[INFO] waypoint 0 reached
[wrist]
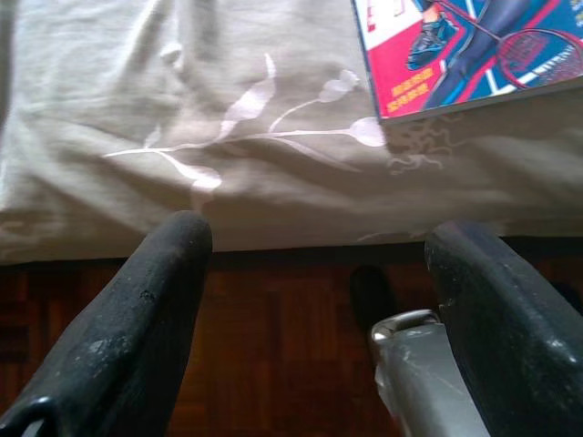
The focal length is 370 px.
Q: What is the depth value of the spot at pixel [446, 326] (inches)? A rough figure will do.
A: Around 4 inches.
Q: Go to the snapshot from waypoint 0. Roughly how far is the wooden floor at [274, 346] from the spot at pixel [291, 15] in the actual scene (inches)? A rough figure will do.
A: Around 25 inches.
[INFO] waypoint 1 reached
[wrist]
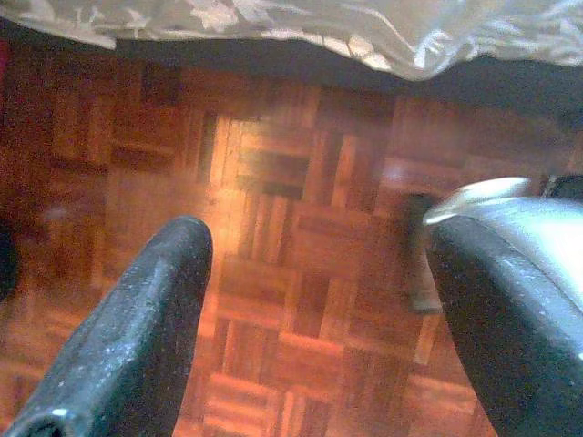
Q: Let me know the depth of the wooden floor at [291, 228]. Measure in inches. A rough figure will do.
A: Around 27 inches.
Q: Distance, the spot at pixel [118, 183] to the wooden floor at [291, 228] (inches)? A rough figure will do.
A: Around 14 inches.
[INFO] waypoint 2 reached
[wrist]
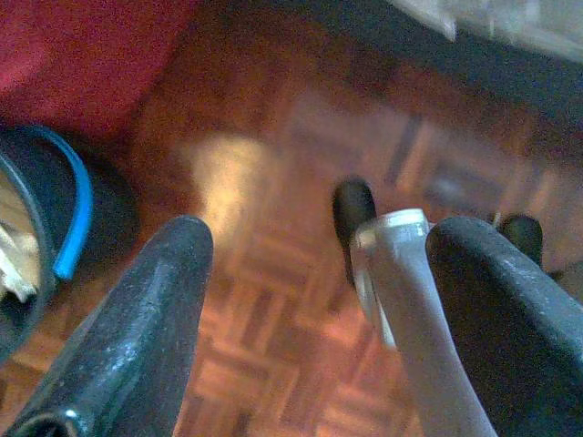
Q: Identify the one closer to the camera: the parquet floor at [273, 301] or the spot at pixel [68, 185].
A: The spot at pixel [68, 185].
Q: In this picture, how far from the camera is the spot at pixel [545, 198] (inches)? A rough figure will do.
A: Around 24 inches.
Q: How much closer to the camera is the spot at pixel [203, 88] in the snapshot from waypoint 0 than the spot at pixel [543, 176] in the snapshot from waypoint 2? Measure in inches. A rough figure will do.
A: 13 inches.
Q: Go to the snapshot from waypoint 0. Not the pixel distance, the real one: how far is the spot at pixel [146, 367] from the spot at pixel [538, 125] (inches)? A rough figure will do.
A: Around 11 inches.
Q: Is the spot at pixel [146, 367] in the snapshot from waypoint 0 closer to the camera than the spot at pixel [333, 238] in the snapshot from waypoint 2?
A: Yes.
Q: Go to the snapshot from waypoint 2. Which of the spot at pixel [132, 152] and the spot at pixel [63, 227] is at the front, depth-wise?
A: The spot at pixel [63, 227].
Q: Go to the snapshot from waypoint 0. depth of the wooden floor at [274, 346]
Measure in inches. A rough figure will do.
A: Around 29 inches.
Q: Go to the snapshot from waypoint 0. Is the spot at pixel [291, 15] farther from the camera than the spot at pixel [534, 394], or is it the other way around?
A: The spot at pixel [291, 15].
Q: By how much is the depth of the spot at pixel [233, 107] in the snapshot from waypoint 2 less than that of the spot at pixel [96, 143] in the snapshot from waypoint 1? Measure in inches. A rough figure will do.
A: 4 inches.
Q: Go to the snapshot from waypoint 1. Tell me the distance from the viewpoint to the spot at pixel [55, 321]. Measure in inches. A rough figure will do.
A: Around 32 inches.
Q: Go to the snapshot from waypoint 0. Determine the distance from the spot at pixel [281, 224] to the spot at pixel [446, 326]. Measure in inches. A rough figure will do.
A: Around 8 inches.
